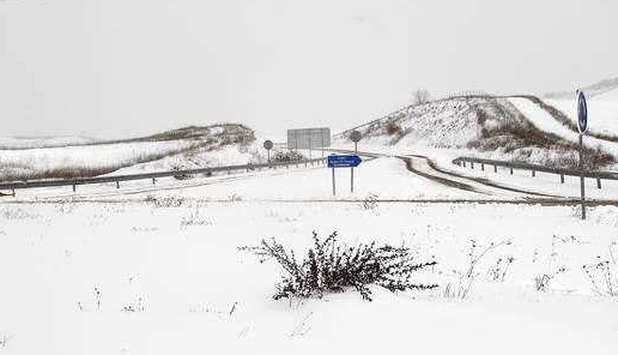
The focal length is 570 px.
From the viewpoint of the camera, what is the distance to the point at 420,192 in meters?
24.3

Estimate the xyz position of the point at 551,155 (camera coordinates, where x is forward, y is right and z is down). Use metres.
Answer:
(40.80, 17.69, -1.63)

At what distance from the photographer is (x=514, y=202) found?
1738 centimetres

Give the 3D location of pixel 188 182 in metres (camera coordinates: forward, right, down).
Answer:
(35.50, -7.36, 0.35)

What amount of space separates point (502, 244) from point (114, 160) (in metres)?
52.0

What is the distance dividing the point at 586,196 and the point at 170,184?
79.4ft

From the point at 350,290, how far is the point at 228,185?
27.7 metres

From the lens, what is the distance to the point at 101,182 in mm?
36569

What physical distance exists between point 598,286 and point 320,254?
475 cm

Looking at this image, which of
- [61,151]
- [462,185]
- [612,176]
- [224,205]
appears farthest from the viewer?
[61,151]

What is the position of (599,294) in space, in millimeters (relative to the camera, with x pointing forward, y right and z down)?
(6901, 3639, 1461)

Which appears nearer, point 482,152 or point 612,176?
point 612,176

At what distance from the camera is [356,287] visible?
5.87m

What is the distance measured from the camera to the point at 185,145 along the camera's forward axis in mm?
65375

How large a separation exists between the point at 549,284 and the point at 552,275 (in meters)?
0.36

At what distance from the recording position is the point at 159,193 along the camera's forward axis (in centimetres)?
2868

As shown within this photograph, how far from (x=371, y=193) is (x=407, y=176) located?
1040 centimetres

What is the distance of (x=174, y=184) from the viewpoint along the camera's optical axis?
35385 millimetres

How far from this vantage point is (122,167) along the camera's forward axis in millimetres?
48768

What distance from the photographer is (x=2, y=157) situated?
196 feet

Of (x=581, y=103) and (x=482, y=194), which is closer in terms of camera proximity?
(x=581, y=103)

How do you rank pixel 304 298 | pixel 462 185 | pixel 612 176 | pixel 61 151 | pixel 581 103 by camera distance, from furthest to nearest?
pixel 61 151 → pixel 462 185 → pixel 612 176 → pixel 581 103 → pixel 304 298

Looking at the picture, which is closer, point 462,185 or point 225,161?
point 462,185
